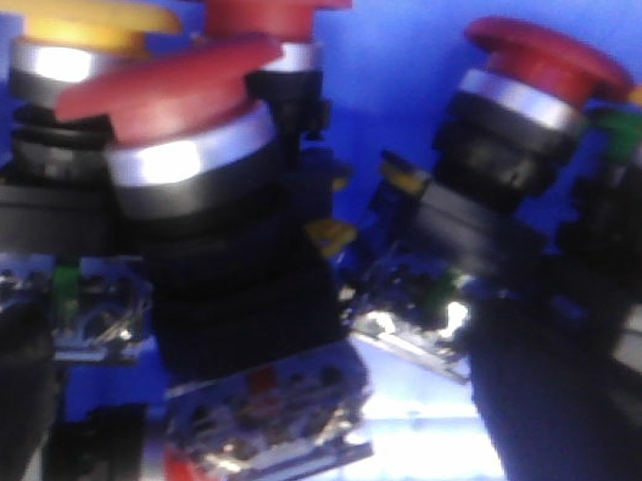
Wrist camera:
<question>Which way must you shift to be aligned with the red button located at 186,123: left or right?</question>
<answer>left</answer>
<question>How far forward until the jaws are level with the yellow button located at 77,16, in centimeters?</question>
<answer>2.2 centimeters</answer>
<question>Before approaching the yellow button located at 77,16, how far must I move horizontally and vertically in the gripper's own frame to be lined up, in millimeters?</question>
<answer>33 millimeters to the left; 65 millimeters up</answer>
